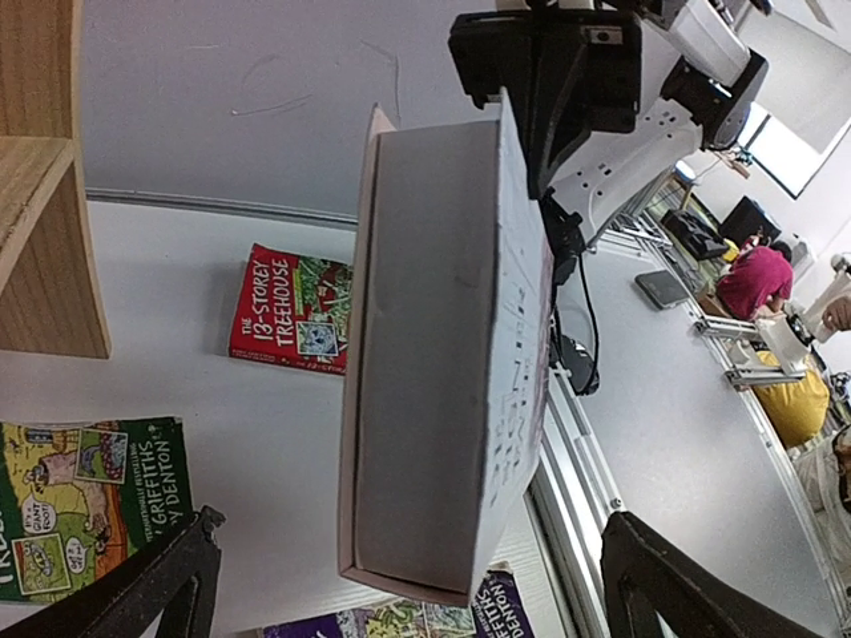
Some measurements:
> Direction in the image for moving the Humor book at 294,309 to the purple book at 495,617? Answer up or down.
Down.
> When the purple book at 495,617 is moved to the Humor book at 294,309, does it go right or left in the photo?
Left.
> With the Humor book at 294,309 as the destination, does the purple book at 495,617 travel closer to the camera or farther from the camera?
Farther.
